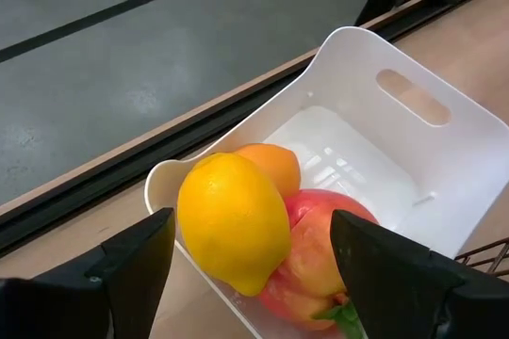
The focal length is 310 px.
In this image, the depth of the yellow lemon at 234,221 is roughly 13.0 cm.
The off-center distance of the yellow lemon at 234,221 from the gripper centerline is 0.4 cm left.
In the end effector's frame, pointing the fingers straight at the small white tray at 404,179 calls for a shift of 14.8 cm right and 3.8 cm down.
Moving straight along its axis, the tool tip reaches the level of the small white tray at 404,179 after 14.5 cm.
